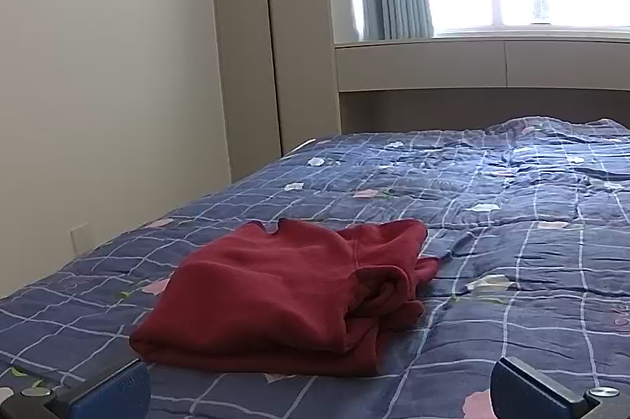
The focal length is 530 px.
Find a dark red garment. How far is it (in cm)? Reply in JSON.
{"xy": [304, 297], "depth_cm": 42.8}
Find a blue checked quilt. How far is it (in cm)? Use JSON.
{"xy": [590, 253], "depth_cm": 53.4}
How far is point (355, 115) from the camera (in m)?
2.283
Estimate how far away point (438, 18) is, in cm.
236.3
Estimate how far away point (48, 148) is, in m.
1.413
